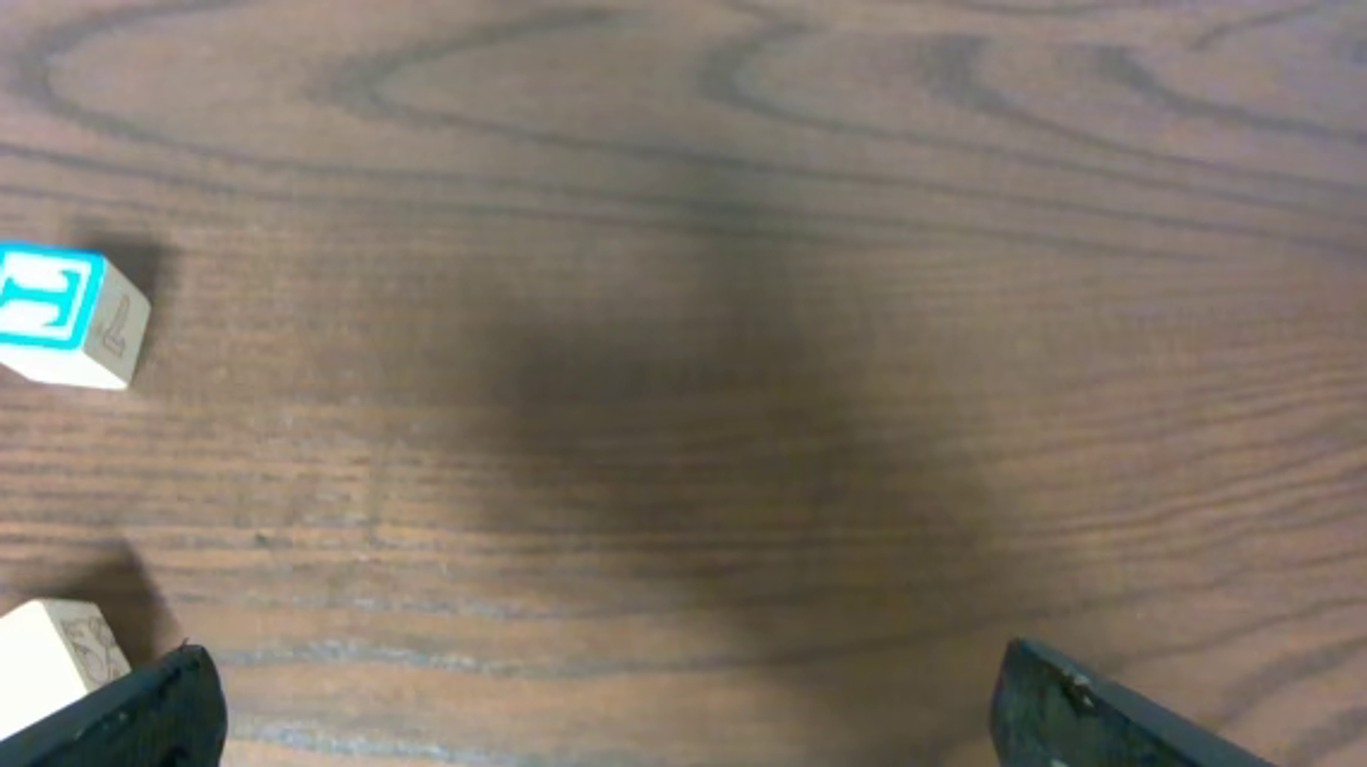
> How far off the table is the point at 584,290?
Its height is 0.0 cm.
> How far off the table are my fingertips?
The drop is 13.9 cm.
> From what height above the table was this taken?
The camera is at 23.9 cm.
